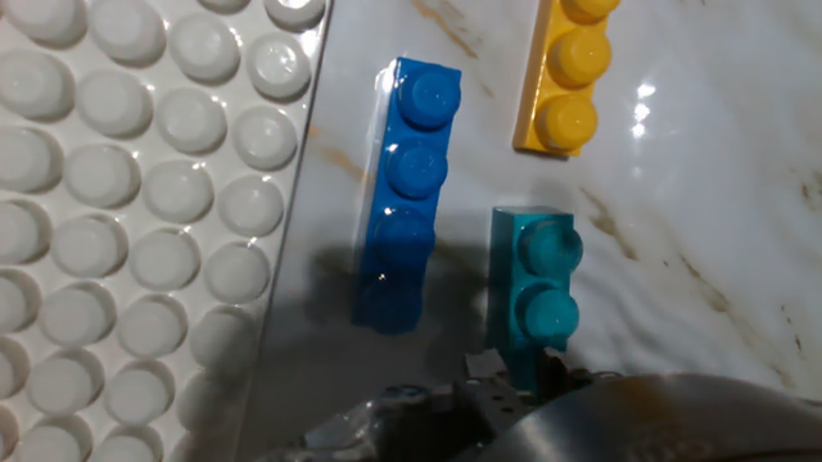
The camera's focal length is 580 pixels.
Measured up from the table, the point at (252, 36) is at 25 millimeters.
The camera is 305 millimeters above the table.
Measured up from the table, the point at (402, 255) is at 53 millimeters.
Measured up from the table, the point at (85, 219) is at 31 millimeters.
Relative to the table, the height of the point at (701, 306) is 0 millimeters.
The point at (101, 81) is 35 millimeters above the table.
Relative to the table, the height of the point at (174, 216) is 33 millimeters.
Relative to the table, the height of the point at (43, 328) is 34 millimeters.
